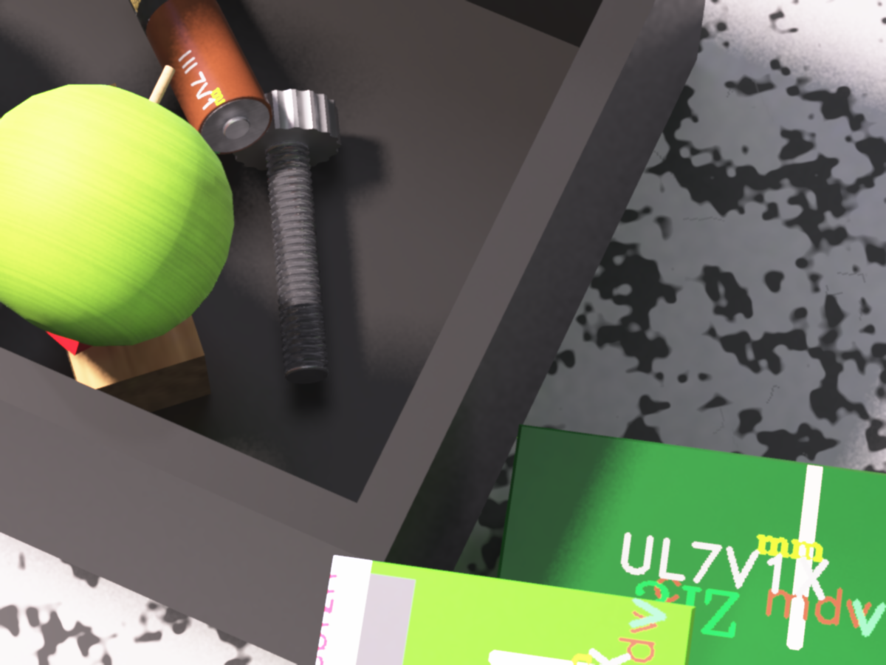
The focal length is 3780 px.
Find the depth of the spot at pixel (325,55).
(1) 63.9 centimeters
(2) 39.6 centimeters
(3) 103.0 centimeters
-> 3
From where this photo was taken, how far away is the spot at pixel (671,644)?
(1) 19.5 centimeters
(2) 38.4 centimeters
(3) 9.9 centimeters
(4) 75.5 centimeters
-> 4
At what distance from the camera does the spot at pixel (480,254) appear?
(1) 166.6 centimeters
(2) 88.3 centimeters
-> 2
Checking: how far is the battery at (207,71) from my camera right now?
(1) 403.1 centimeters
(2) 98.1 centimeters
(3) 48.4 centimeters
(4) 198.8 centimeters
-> 2
